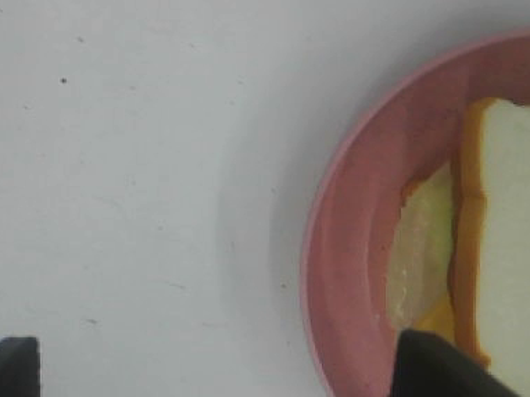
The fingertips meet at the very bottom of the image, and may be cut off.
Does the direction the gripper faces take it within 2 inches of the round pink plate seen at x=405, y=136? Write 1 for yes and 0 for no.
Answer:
0
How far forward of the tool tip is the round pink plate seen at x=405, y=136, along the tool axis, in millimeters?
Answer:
181 millimeters
